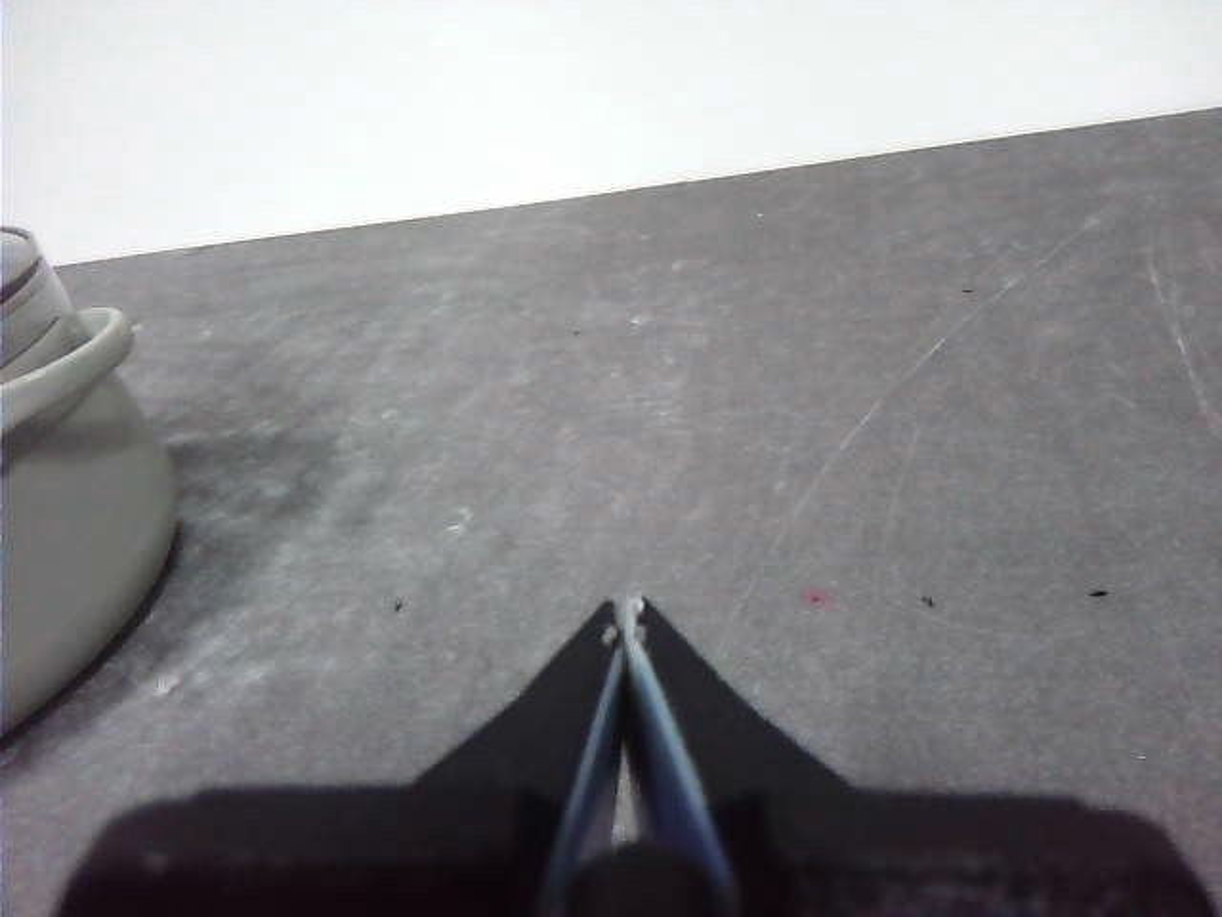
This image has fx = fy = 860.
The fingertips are 0.120 metres off the tabletop.
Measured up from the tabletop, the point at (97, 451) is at 0.077 metres.
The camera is 0.213 metres above the tabletop.
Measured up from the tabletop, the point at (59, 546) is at 0.062 metres.
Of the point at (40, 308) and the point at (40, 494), the point at (40, 494) is lower.
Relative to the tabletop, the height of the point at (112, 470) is 0.067 metres.
